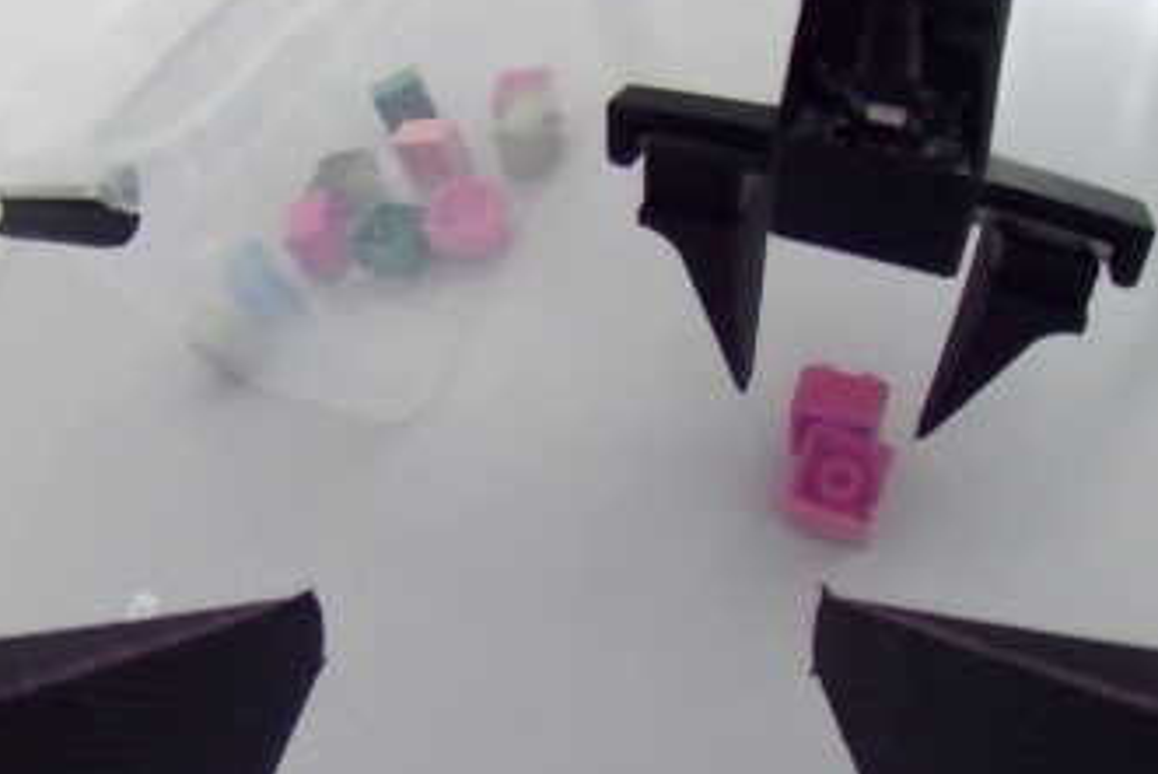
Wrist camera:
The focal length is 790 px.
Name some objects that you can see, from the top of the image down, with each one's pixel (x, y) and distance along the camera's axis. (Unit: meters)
1. gray green toy brick: [530, 131], 0.374 m
2. pink toy brick: [432, 152], 0.300 m
3. gray green toy brick: [351, 183], 0.259 m
4. pink toy brick: [470, 218], 0.353 m
5. pink toy brick: [316, 232], 0.256 m
6. gray green toy brick: [390, 239], 0.305 m
7. pink toy brick: [823, 394], 0.262 m
8. pink toy brick: [837, 478], 0.258 m

